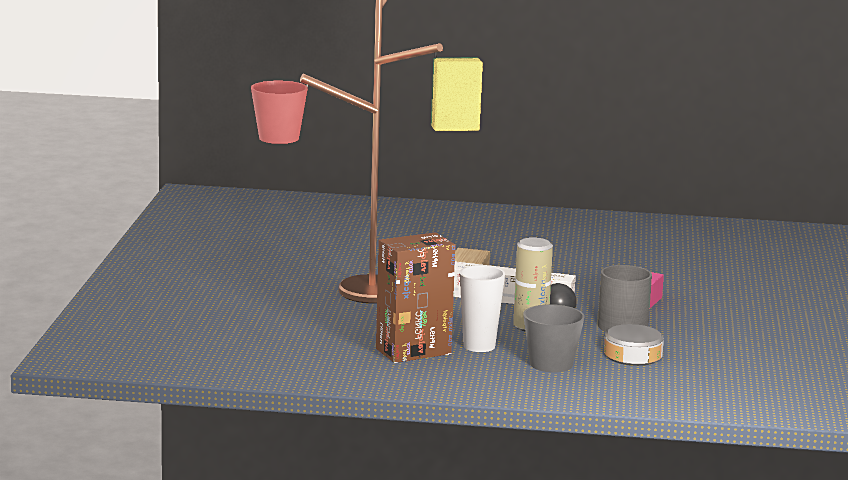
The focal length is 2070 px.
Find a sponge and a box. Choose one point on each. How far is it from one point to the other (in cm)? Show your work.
Sponge: at (456, 93), depth ≈ 301.1 cm
Box: at (415, 297), depth ≈ 293.3 cm
Difference in the image plane ≈ 30.1 cm
Depth difference = 301.1 − 293.3 = 7.8 cm
Total distance = √(difference in the image plane² + depth difference²) = √(30.1² + 7.8²) = 31.1 cm
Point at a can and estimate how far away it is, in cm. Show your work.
Position in the image: (532, 276)
Edge pixels: (515, 284), (550, 285)
Apparent size = √((550 − 515)² + (285 − 284)²) = 35 px
True size ≈ 5.2 cm
Depth = focal length × true size / apparent size = 2070 × 5.2 / 35 = 307.5 cm
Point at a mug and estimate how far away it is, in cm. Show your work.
Position in the image: (624, 296)
Edge pixels: (600, 297), (649, 300)
Apparent size = √((649 − 600)² + (300 − 297)²) = 49 px
True size ≈ 7.3 cm
Depth = focal length × true size / apparent size = 2070 × 7.3 / 49 = 308.4 cm
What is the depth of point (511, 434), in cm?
383.9
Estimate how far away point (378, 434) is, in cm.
386.8
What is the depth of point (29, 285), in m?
5.794
